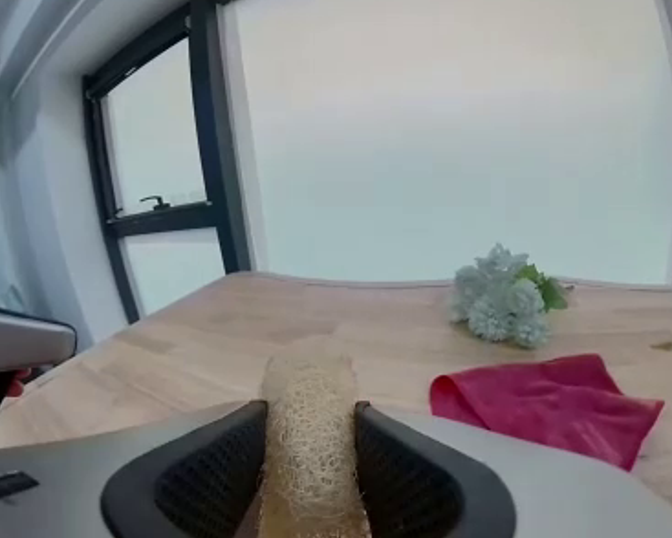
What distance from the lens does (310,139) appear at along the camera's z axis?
2.794ft

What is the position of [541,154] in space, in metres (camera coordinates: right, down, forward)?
(0.588, -0.321, 0.661)

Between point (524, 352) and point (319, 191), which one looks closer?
point (524, 352)

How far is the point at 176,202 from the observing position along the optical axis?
109.4 cm

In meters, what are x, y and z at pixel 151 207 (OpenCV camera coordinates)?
(-0.887, -0.296, 1.147)

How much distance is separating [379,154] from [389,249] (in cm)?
30.0

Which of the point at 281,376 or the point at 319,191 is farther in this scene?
the point at 319,191

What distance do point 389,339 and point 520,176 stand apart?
68.0 cm

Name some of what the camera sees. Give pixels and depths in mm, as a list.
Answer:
- pale loofah scrubber (310, 440): 94 mm
- red cloth (548, 407): 190 mm

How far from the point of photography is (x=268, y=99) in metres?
0.849

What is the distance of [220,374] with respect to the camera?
11.80 inches

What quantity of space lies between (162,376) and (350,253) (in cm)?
71.4

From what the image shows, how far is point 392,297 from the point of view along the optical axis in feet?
1.550

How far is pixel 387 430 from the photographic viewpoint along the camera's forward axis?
0.270 feet

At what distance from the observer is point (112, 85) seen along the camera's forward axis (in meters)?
0.959

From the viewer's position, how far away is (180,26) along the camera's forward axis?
760 mm

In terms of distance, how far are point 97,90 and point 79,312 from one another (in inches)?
46.56
